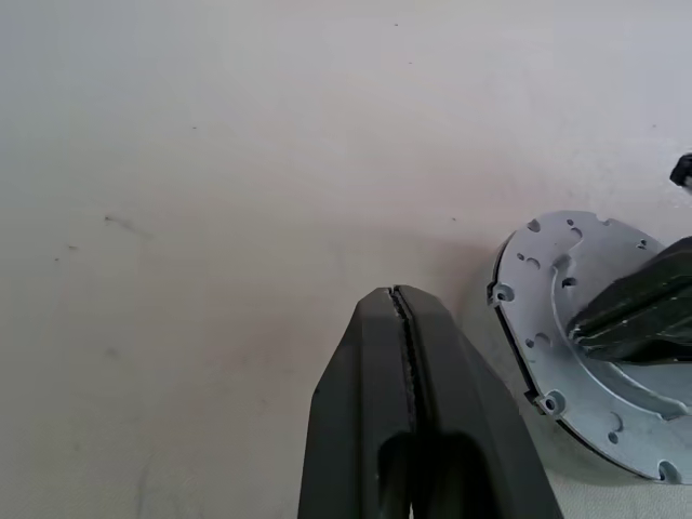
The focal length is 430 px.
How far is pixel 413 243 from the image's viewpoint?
6.55 inches

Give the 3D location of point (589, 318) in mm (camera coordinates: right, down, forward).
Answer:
(78, 18, 135)

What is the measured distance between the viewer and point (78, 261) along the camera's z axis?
14.2 centimetres

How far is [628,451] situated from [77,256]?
0.18 m

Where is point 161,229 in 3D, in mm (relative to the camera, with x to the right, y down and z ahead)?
(-67, -12, 153)

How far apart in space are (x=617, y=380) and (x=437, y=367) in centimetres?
9.3

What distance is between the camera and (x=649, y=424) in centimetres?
11.3

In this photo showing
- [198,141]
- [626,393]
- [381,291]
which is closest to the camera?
[381,291]

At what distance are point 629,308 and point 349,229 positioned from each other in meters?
0.10

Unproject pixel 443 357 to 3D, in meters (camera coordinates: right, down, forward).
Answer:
(0.015, 0.015, 0.066)

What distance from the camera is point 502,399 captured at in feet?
0.21

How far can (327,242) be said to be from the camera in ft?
0.53

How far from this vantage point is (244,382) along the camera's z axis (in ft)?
0.37

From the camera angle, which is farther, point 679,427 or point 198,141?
point 198,141

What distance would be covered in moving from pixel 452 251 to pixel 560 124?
120 millimetres

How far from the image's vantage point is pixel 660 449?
11.1 cm

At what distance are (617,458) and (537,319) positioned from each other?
0.04 m

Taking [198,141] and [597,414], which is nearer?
[597,414]

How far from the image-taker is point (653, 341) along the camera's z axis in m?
0.13

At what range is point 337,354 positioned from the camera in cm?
7.1

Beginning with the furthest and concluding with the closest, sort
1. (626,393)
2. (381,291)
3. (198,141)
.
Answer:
1. (198,141)
2. (626,393)
3. (381,291)
